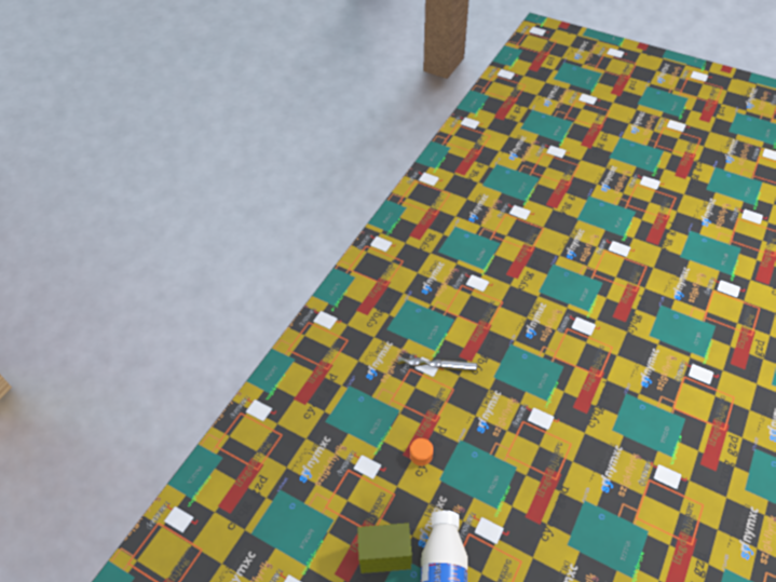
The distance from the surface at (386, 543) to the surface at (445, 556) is 62mm.
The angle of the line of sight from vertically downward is 37°.
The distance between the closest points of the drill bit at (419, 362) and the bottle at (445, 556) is 203mm.
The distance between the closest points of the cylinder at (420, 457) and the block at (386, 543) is 88mm.
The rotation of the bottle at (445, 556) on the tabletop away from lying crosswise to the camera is 86°.
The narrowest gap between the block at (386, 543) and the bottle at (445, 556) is 11mm.
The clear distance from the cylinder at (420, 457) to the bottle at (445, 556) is 69mm.
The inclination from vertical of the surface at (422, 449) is 90°.
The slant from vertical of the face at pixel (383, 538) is 90°.
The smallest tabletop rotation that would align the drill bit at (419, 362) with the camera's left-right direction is 7°.
